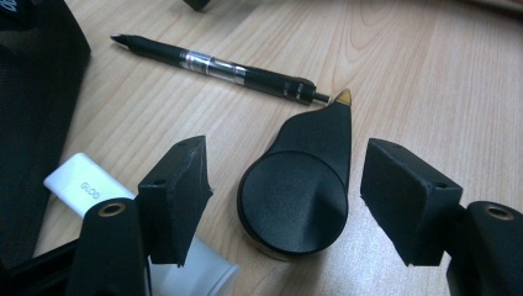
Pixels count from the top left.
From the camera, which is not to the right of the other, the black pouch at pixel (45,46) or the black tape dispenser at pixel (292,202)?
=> the black pouch
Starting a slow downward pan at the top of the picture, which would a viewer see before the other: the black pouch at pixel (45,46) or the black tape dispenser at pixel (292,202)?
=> the black pouch
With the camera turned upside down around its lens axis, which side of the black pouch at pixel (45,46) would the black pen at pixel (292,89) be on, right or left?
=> left
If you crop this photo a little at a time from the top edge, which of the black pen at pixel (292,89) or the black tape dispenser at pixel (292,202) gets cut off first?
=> the black pen
